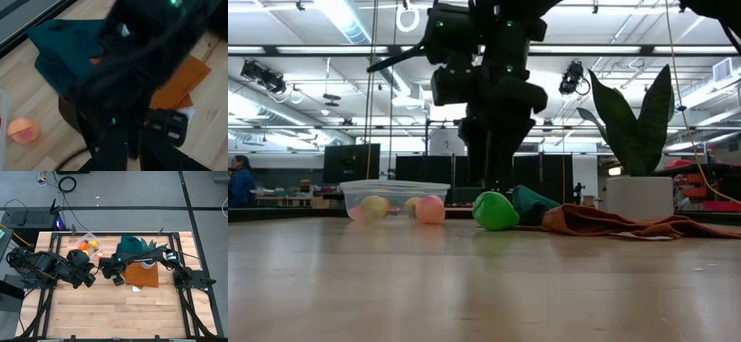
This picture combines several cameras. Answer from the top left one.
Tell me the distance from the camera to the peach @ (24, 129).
17.1 inches.
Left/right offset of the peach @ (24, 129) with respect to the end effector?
Left 7.1 inches.
